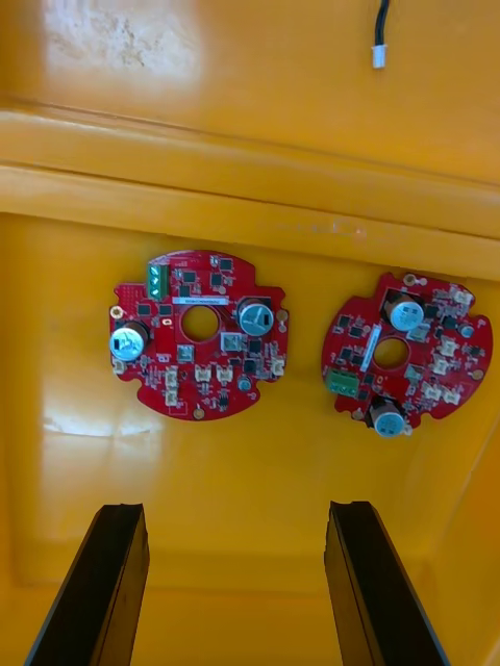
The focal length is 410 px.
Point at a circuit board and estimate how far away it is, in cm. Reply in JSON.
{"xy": [148, 334], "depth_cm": 21.0}
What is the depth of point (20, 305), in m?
0.209
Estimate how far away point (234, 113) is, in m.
0.182
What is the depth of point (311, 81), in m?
0.179
